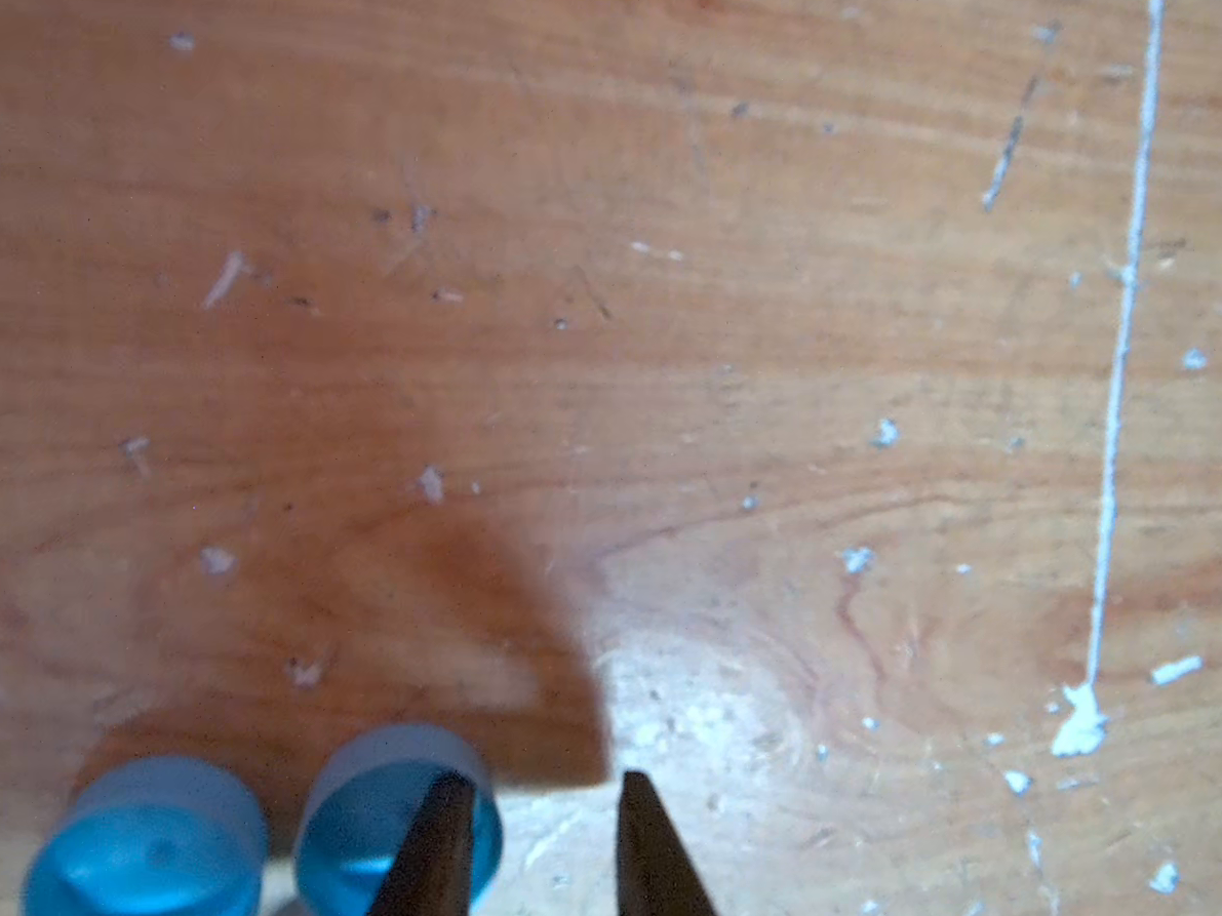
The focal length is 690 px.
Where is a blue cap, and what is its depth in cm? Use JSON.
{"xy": [141, 890], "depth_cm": 8.4}
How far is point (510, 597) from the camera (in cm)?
9.3
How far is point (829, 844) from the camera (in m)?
0.11
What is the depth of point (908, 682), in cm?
11.0
